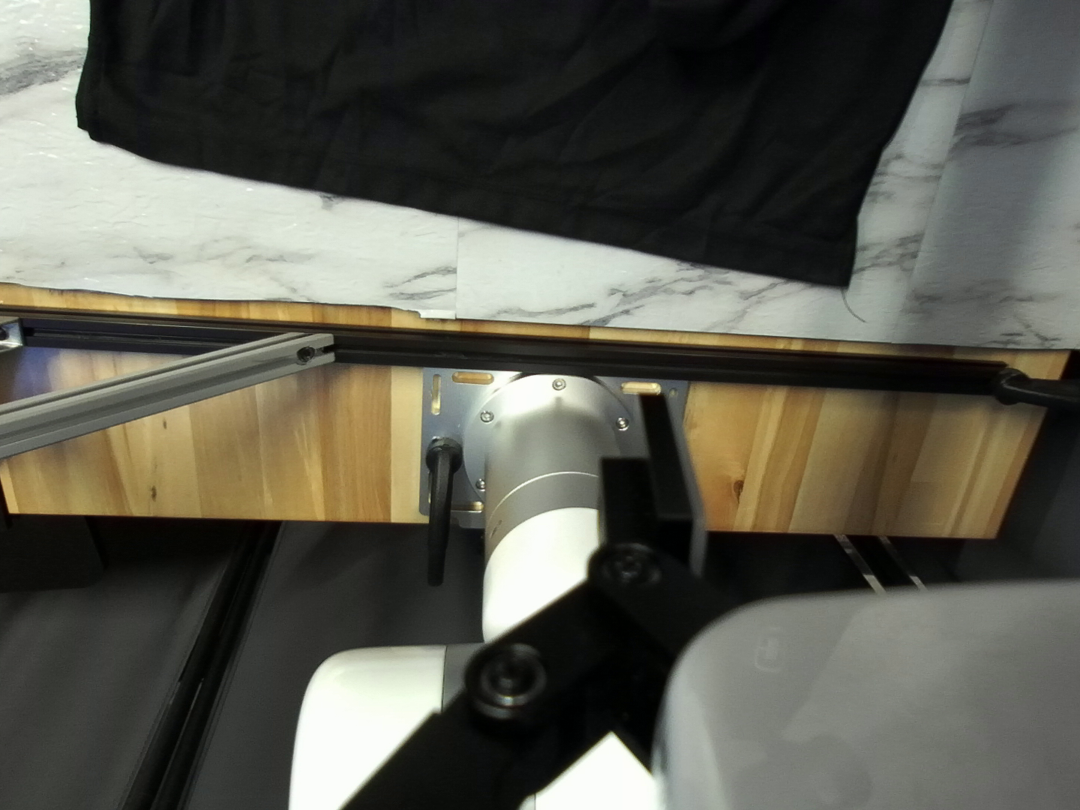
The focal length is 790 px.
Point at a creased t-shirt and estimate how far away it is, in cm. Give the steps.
Location: (666, 127)
Endpoints: (107, 142), (886, 142)
Size in pixels = 886 − 107 = 779 px
Physical size ≈ 46.1 cm
Distance = focal length × physical size / size in pixels = 790 × 46.1 / 779 = 46.8 cm
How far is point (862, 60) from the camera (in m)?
0.466
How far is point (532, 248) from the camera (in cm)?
50.7
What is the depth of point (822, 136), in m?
0.485
